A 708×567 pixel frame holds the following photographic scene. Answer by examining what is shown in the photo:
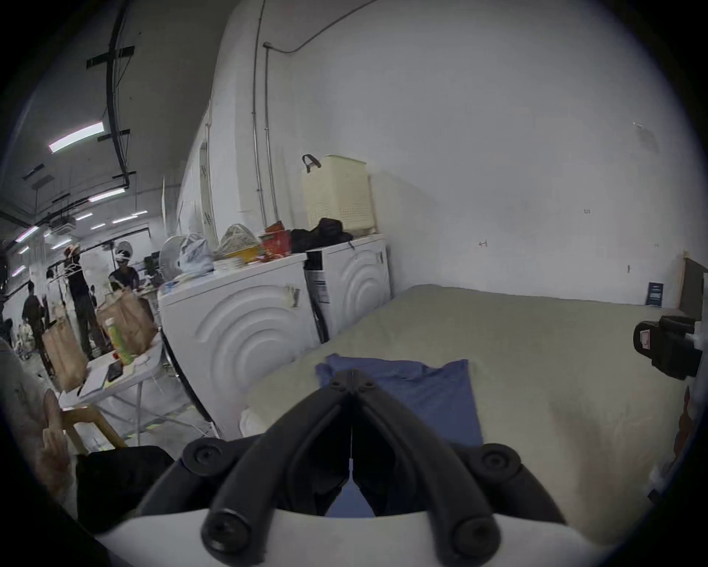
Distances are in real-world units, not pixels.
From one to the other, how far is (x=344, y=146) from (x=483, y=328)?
1.526 metres

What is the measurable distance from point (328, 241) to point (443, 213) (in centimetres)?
71.4

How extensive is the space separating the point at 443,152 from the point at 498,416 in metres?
1.288

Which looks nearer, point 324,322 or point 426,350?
point 426,350

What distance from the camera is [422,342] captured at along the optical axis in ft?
2.262

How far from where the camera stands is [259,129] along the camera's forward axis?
4.440ft

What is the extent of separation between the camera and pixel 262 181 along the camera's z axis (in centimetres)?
148.2

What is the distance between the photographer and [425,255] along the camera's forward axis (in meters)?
1.292

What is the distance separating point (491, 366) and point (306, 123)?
2165 mm

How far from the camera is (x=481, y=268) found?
42.63 inches

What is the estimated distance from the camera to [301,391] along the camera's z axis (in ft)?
1.739

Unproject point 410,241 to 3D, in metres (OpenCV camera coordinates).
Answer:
(0.368, -0.287, 1.334)

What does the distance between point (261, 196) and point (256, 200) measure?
0.064 metres

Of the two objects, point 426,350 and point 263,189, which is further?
point 263,189

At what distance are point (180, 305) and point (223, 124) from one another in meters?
1.932

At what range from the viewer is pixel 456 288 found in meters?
1.163

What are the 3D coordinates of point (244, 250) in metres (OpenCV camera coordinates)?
(-0.457, -0.140, 0.783)

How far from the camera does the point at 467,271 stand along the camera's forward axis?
114.5 centimetres

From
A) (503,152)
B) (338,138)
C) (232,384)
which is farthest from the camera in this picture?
(338,138)

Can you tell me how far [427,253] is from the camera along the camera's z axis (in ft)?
4.201

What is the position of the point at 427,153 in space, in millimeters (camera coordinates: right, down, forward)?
(445, -803, 1070)

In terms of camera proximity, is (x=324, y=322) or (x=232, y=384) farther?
(x=324, y=322)

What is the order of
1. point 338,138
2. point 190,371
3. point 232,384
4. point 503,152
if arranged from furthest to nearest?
point 338,138, point 503,152, point 232,384, point 190,371
